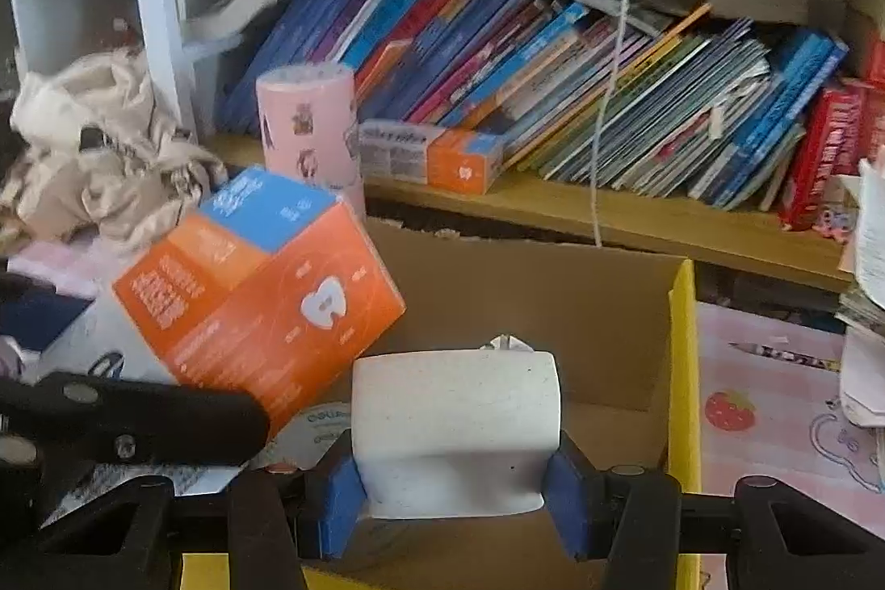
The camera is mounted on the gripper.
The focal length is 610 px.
object width the white foam block:
1.8 inches
